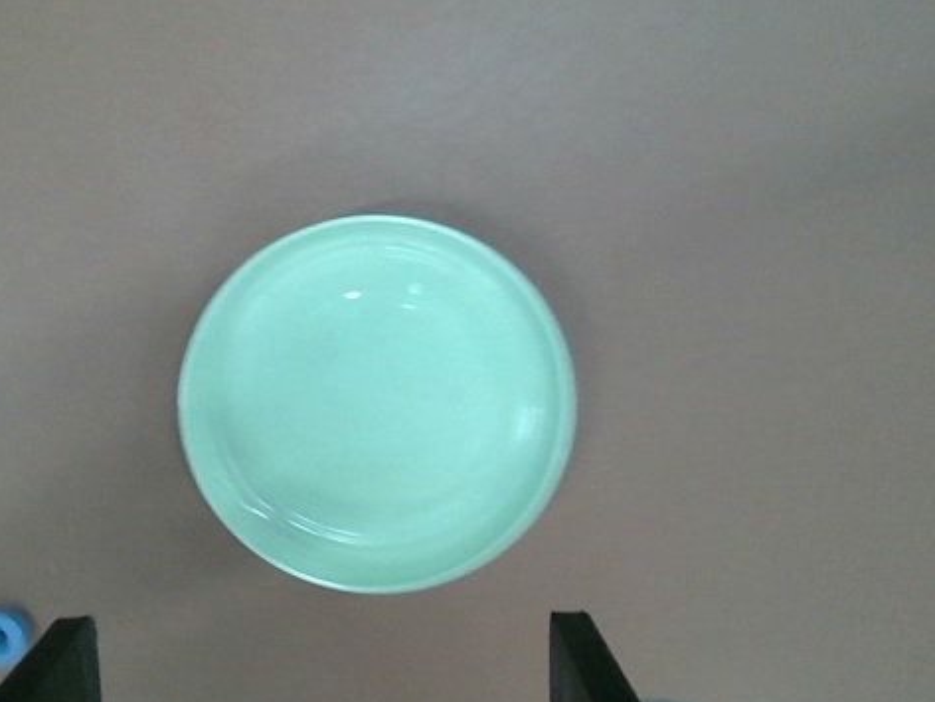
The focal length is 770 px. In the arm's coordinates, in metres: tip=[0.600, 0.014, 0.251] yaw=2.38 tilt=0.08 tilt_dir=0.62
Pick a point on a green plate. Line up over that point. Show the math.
Green plate: at (376, 400)
Spot straight below the gripper: (356, 371)
Gap right in the picture ≈ 0.011 m
Gap up in the picture ≈ -0.016 m
Picture right, in the arm's axes = (cos(yaw), sin(yaw)) = (cos(2.38), sin(2.38)) = (-0.724, 0.690)
Picture up, in the arm's axes = (-sin(yaw), cos(yaw)) = (-0.690, -0.724)
Move = gap right × picture right + gap up × picture up = 0.011 × (-0.724, 0.690) + (-0.016) × (-0.690, -0.724) = (0.003, 0.019) m
Target = tip + move = (0.600, 0.014) + (0.003, 0.019) = (0.603, 0.033) m
Length of the move = √(0.003² + 0.019²) = 0.019 m
Lined up already (within 0.02 m)? 0.019 < 0.02, so yes
